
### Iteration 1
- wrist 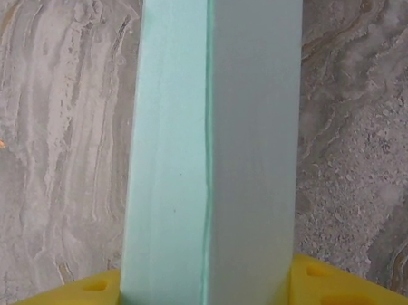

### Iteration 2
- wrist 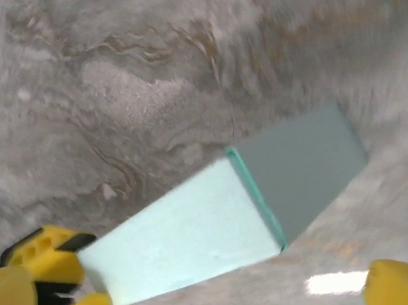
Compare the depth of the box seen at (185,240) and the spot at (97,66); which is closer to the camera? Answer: The box seen at (185,240).
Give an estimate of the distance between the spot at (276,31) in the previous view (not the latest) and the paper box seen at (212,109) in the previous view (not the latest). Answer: 0.026 m.
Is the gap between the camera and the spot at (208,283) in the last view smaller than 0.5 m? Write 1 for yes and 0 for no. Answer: 1
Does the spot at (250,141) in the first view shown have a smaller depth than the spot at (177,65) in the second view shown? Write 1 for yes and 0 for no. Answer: 1
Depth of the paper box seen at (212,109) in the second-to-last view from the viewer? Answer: 0.074 m.
